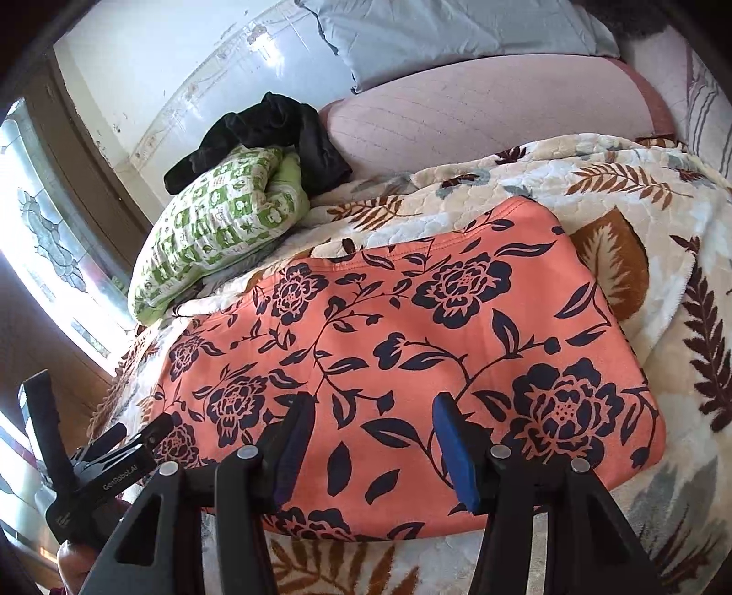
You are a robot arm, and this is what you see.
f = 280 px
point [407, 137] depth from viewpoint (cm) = 38.5
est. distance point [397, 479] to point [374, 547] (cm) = 5.3
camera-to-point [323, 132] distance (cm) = 42.7
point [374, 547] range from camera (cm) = 12.8
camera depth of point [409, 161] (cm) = 40.6
